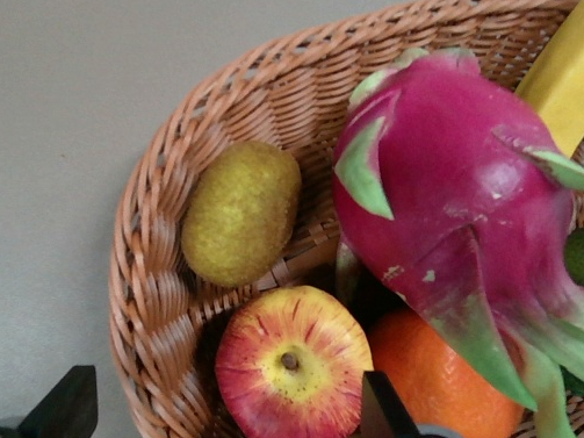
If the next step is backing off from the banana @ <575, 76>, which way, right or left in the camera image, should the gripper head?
left

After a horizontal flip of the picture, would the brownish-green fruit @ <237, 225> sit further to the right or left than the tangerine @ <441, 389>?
right

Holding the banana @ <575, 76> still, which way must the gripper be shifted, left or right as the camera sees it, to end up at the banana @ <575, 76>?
right

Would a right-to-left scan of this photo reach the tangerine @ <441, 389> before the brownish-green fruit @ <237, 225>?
yes

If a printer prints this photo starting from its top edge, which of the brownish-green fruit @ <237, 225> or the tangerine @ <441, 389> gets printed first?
the brownish-green fruit

